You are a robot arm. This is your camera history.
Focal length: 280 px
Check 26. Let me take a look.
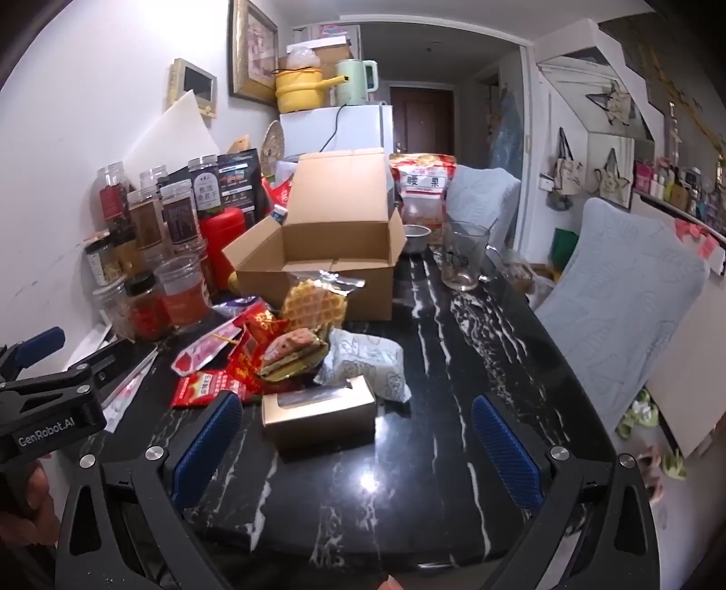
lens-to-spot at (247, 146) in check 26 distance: 526 millimeters
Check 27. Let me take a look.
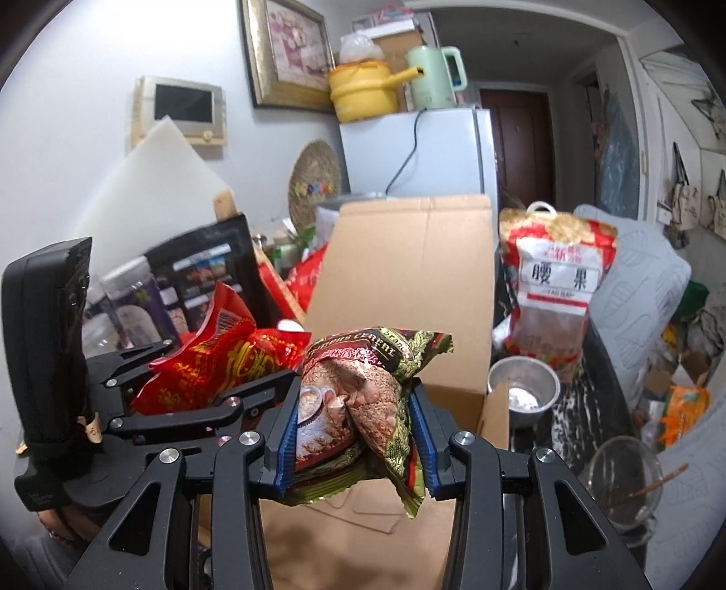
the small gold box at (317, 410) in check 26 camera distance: 228 millimeters
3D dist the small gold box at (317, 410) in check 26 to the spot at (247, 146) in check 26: 590 millimeters
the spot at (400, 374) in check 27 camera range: 110 millimeters
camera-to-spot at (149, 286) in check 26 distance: 360 millimeters
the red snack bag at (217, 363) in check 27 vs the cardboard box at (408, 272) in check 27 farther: The cardboard box
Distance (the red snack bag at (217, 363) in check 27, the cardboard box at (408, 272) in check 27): 246 millimeters
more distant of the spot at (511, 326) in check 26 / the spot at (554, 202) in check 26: The spot at (554, 202) in check 26
